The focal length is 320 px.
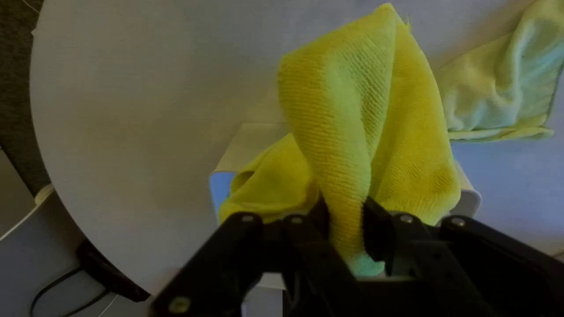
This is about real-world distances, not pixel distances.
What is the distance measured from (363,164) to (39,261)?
1131 millimetres

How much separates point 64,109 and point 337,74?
68.0cm

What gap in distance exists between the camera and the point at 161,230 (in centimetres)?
83.4

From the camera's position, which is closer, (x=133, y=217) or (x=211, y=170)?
(x=211, y=170)

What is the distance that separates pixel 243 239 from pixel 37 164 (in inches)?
85.02

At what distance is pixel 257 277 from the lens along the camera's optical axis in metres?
0.102

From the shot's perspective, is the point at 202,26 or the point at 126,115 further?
the point at 126,115

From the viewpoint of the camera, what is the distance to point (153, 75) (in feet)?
1.852

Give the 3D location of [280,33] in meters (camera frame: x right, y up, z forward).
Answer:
(-0.005, 0.196, 0.496)

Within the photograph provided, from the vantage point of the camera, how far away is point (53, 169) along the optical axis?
0.759 meters

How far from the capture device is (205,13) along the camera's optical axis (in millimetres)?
491

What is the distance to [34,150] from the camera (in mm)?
1738

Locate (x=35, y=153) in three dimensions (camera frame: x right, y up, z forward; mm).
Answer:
(-1340, 37, 1751)

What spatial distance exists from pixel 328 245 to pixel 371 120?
72mm

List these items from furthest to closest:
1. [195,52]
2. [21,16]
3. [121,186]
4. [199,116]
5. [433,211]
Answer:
1. [21,16]
2. [121,186]
3. [199,116]
4. [195,52]
5. [433,211]

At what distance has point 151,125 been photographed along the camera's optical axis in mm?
633

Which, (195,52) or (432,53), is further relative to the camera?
(195,52)

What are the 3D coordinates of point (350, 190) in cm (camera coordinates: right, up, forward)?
(2.9, -1.3, 13.8)

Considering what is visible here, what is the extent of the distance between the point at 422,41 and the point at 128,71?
19.08 inches

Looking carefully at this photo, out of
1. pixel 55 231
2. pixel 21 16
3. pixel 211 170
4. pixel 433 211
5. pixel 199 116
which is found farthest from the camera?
pixel 21 16

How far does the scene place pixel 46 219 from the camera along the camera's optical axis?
938 millimetres

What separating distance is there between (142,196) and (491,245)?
2.541 ft

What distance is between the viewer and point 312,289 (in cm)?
8.7
